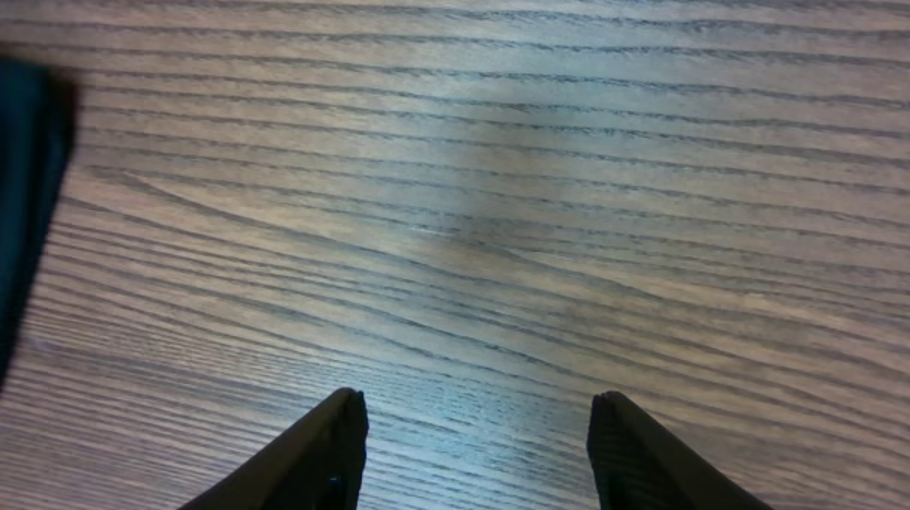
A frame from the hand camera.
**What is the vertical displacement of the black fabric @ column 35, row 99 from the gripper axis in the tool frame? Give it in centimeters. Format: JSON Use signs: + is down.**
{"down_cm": -4.4}

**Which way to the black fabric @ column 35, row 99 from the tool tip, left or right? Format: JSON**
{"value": "left"}

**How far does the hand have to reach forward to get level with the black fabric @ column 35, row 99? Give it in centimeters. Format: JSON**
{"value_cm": 10.4}

